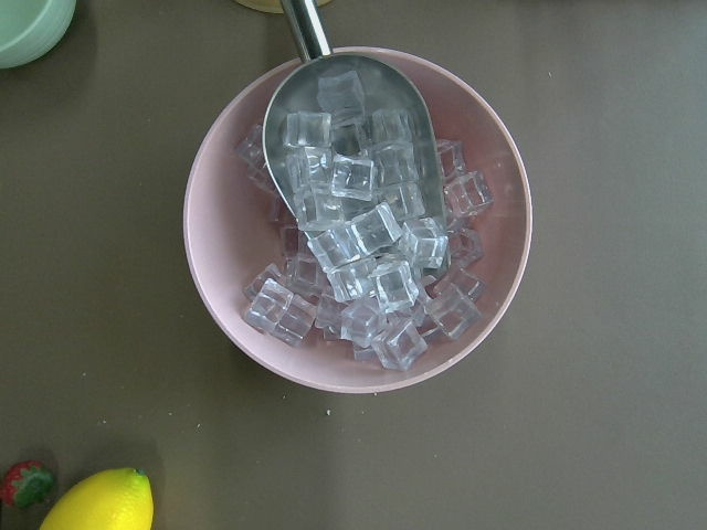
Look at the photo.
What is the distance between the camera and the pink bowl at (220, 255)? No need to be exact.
about 32 centimeters

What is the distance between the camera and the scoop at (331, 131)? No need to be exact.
about 31 centimeters

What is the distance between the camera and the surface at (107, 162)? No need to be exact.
about 40 centimeters

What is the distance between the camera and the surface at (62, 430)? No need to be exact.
about 39 centimeters

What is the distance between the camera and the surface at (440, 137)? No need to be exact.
about 34 centimeters

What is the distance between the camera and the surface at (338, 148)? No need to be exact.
about 31 centimeters

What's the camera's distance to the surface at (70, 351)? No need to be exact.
about 39 centimeters

